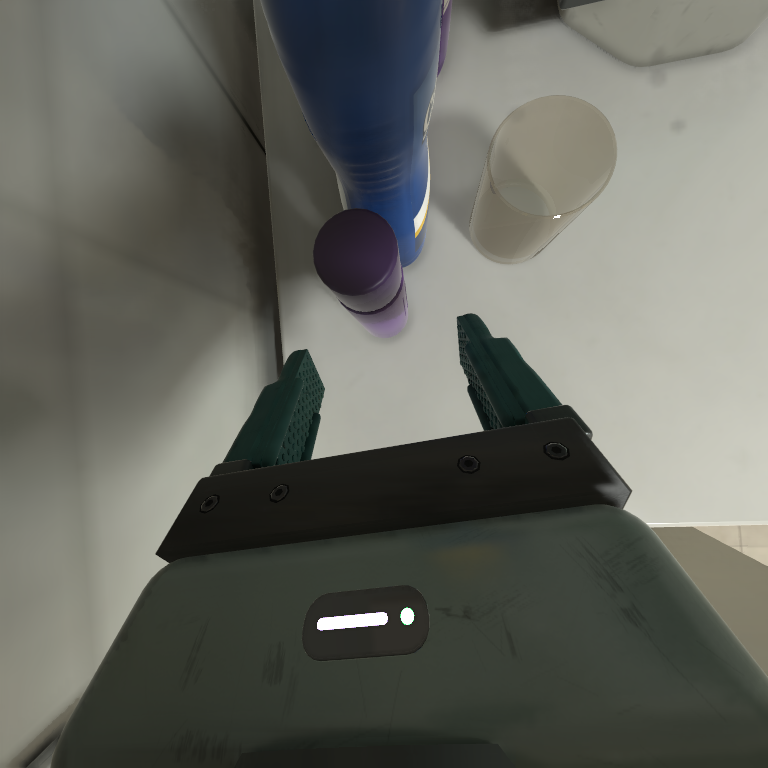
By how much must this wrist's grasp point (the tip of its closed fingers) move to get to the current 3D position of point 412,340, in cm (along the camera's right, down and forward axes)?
(2.5, -2.5, 10.7)

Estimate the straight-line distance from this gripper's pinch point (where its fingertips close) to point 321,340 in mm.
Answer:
134

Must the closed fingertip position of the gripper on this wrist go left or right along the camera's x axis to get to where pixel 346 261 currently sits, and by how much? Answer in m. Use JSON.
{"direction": "left", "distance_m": 0.019}

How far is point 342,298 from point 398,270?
0.03 m

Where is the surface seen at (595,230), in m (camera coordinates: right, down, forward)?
(0.181, -0.131, 0.241)

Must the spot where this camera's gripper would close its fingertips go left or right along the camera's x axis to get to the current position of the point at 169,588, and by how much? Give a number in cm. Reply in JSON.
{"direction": "left", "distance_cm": 4.1}

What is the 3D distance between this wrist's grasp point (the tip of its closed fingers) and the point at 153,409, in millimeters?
137

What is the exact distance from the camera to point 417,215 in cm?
19.1

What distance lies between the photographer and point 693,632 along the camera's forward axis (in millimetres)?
34

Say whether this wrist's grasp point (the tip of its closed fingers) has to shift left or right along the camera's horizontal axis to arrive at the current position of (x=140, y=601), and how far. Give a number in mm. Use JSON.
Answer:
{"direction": "left", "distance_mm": 46}

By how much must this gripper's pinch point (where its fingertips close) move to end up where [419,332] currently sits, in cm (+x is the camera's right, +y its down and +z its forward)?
(3.2, -3.2, 10.6)

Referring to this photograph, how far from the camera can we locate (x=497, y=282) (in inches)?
9.86

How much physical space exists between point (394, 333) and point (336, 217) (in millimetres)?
124

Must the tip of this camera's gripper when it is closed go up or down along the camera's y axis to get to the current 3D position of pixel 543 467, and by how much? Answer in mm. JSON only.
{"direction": "down", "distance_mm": 32}

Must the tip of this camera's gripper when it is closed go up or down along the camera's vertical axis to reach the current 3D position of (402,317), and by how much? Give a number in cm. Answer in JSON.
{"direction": "up", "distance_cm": 3.7}

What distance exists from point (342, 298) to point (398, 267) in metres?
0.03

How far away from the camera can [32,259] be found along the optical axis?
0.12 m

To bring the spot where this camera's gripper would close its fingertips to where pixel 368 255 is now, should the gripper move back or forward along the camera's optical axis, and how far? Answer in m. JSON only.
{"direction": "back", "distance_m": 0.020}

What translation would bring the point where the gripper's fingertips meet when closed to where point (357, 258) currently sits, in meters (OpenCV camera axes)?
(-0.013, -0.044, -0.020)

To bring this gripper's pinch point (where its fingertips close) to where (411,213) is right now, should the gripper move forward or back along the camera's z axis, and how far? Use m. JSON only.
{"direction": "forward", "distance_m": 0.033}
